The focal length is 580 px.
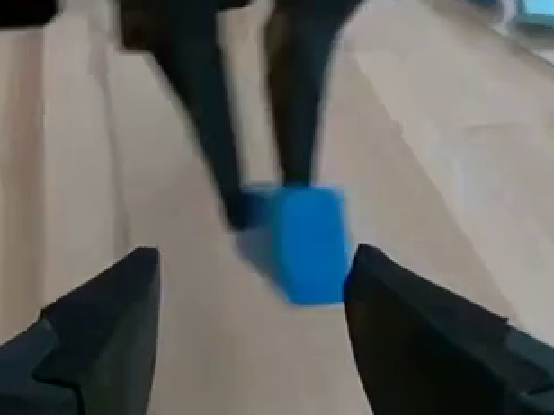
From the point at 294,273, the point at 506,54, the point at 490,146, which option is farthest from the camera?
the point at 506,54

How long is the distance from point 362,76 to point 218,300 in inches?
8.85

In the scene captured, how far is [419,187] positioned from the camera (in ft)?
1.220

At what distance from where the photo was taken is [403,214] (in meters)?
0.356

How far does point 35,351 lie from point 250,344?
231 millimetres

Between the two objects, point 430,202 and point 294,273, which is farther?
point 430,202

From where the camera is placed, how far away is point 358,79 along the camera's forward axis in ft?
1.443

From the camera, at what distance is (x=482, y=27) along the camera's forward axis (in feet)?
1.657

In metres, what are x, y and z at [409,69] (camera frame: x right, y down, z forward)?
(0.099, -0.106, 0.454)

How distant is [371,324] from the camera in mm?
96

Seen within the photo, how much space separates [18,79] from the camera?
40.2 cm

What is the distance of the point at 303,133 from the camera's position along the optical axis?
0.568ft

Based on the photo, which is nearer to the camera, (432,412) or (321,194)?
(432,412)

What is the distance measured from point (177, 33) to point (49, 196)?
0.693 feet

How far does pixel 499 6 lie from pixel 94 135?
1.202ft

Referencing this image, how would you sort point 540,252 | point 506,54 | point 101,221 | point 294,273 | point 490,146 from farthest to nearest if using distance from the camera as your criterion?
1. point 506,54
2. point 490,146
3. point 540,252
4. point 101,221
5. point 294,273

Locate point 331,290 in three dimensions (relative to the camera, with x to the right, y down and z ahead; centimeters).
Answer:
(1.2, 1.9, 13.7)

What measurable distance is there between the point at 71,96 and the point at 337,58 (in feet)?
0.675

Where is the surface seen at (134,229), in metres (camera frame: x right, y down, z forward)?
(-0.082, 0.012, 0.326)

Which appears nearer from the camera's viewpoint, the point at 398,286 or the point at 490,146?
the point at 398,286

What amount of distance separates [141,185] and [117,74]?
0.117 meters

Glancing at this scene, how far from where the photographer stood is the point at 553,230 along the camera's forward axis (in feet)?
1.181

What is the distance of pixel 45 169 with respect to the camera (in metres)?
0.348
